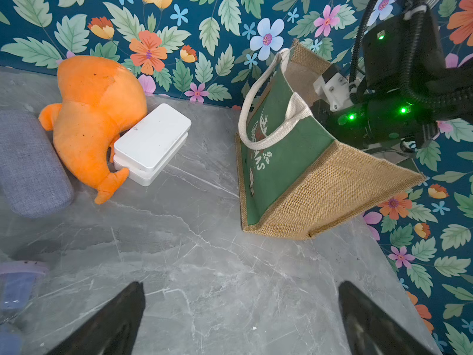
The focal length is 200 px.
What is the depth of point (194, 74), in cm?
46.9
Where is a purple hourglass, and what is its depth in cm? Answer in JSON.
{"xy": [16, 283], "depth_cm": 20.4}
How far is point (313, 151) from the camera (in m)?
0.253
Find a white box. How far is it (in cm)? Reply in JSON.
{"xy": [151, 145], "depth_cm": 32.4}
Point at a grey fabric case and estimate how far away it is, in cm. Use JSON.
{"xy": [22, 159], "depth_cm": 24.7}
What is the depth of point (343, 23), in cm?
47.8
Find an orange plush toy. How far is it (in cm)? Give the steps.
Location: (93, 117)
Edges: (74, 176), (109, 59)
Size in pixels = √((109 − 74)² + (176 − 59)²) = 122 px
Real size ≈ 17.8 cm
Depth = focal length × real size ÷ size in pixels = 200 × 17.8 ÷ 122 = 29.2 cm
